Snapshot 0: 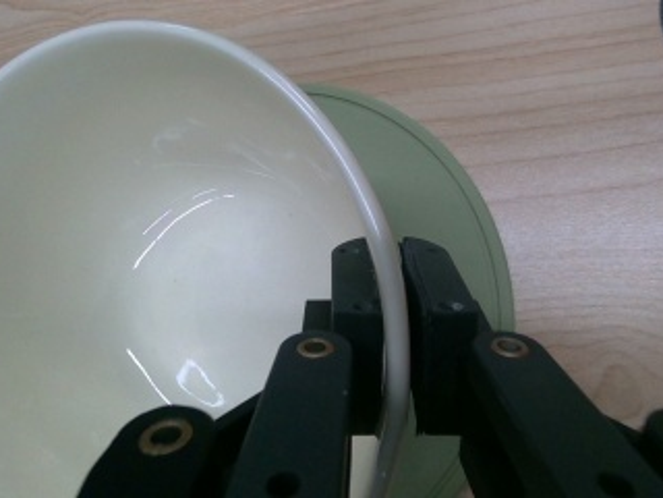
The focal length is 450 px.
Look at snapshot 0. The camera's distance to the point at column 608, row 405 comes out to 4.5 inches.
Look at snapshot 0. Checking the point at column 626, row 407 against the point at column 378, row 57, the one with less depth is the point at column 626, row 407.
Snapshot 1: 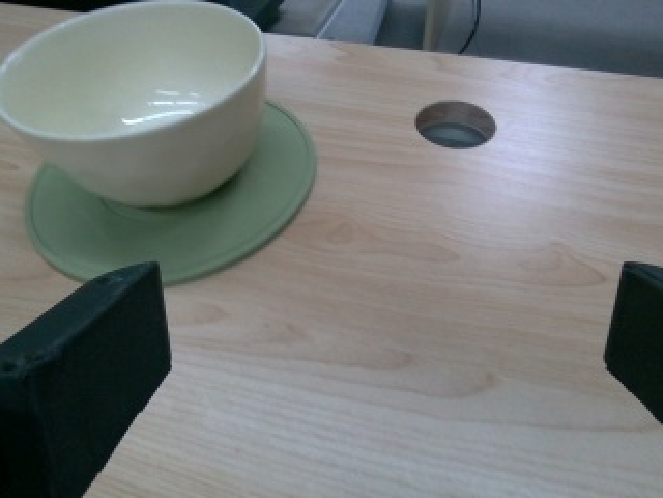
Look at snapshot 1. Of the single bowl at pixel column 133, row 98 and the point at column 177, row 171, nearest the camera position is the point at column 177, row 171.
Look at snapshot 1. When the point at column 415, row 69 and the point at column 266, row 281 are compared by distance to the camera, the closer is the point at column 266, row 281.
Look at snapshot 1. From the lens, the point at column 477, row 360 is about 7.1 inches away.
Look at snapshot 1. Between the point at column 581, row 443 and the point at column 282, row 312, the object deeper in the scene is the point at column 282, row 312.
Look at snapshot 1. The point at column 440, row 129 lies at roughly 10.9 inches from the camera.
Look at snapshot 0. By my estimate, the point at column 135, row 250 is 5.4 inches from the camera.
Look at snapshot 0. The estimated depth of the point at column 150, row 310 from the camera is 5.5 inches.
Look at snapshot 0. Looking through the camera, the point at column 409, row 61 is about 5.8 inches away.
